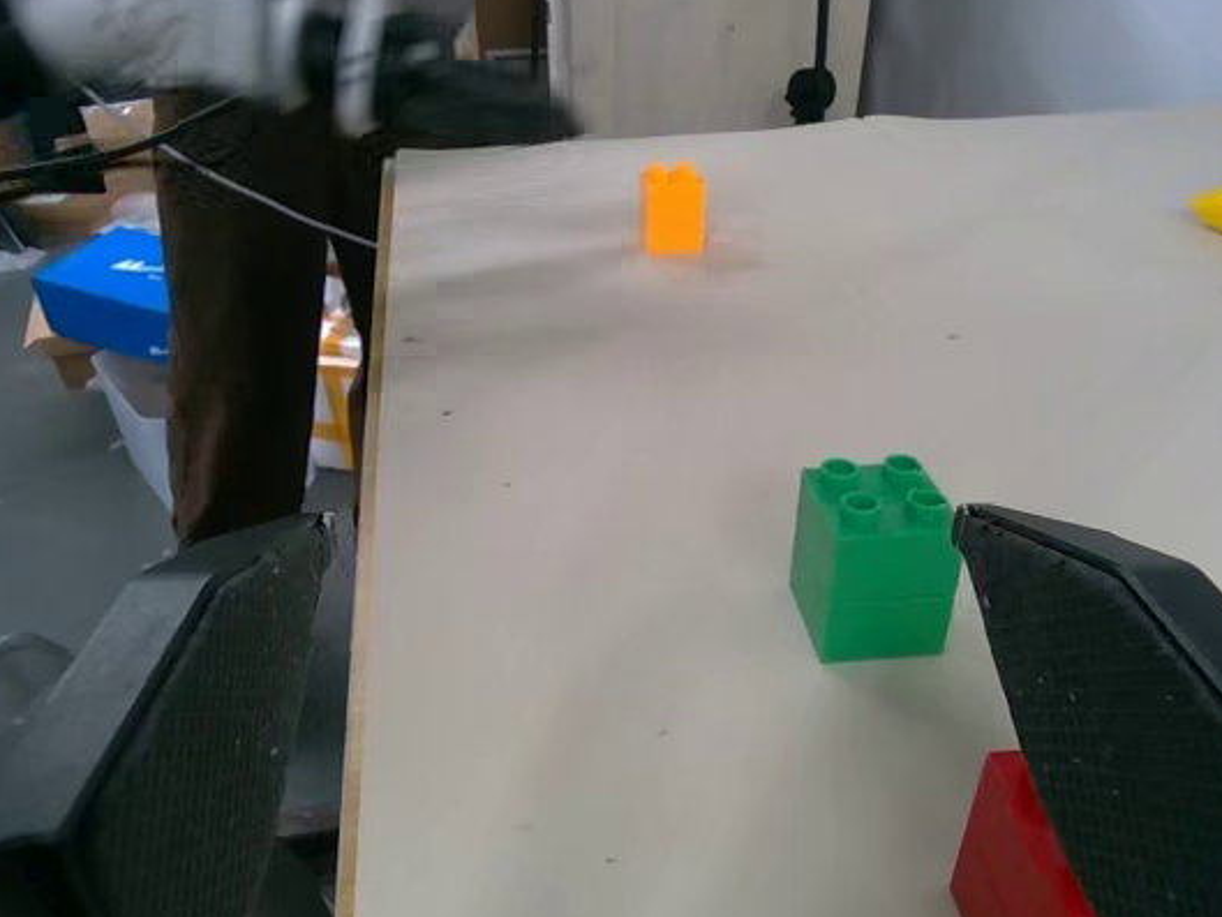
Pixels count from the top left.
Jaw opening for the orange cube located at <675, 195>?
To fit around the orange cube located at <675, 195>, the fingers should spread 1.3 inches.
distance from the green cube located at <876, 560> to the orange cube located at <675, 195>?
The estimated distance from the orange cube located at <675, 195> to the green cube located at <876, 560> is 12.5 inches.
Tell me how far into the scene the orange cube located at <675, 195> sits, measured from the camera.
Measured from the camera, the orange cube located at <675, 195> is 19.0 inches away.
